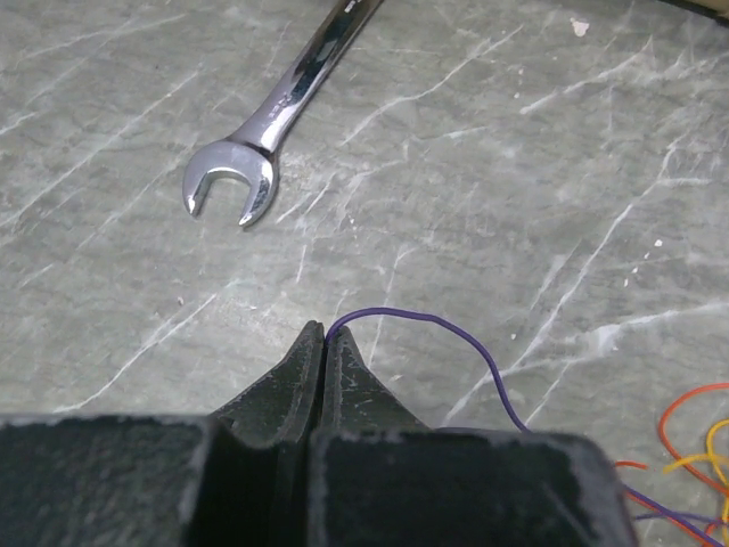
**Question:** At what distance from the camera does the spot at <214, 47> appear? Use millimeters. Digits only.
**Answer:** 281

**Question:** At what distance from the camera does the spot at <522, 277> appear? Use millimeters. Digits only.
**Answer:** 257

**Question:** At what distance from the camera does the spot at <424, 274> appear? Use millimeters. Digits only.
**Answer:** 255

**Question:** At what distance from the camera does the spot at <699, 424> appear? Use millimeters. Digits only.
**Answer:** 243

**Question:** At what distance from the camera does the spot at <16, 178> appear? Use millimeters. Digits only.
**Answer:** 259

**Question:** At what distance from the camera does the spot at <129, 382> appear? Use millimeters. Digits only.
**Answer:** 237

